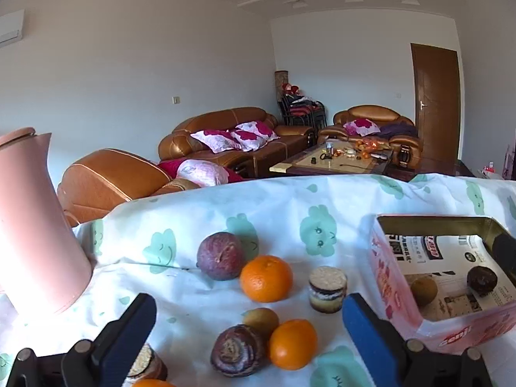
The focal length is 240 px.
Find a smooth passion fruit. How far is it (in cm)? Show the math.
Position in the image: (221, 256)
Edges: (221, 231), (221, 280)
Span in pixels = 280 - 231 = 49 px
Real span ~ 4.8 cm
Distance from the camera = focal length * real span / span in pixels = 240 * 4.8 / 49 = 23.5 cm
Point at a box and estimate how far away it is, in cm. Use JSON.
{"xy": [399, 294], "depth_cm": 15.1}
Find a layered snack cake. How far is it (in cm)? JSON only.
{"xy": [327, 289], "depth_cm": 18.0}
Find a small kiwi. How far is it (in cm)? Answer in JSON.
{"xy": [261, 320], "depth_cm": 17.3}
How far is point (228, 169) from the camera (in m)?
1.477
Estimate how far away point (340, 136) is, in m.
3.114
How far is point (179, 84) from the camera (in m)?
2.407
